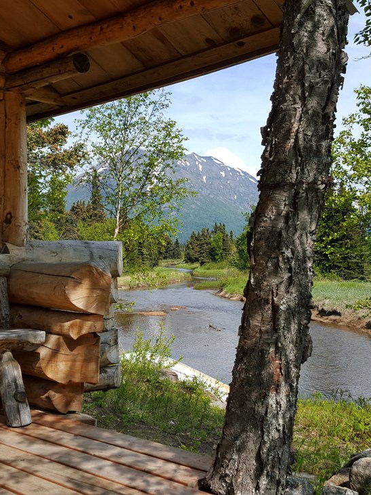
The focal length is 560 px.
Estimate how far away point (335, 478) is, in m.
4.152
